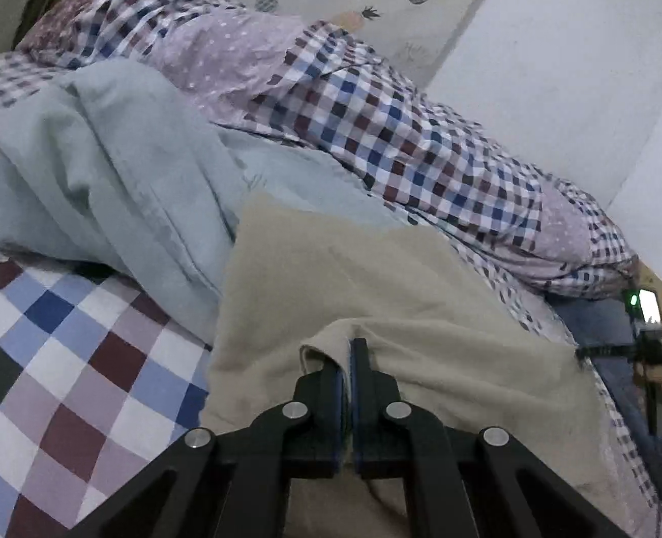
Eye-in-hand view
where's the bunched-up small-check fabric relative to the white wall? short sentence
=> The bunched-up small-check fabric is next to the white wall.
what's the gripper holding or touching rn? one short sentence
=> The gripper is pinching a fold of beige fabric between its black jaws.
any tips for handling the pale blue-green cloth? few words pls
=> Pinch a raised fold, lift slowly.
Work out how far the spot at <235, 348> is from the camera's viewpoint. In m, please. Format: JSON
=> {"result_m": 0.137}
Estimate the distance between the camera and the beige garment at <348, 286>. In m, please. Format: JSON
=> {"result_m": 0.163}
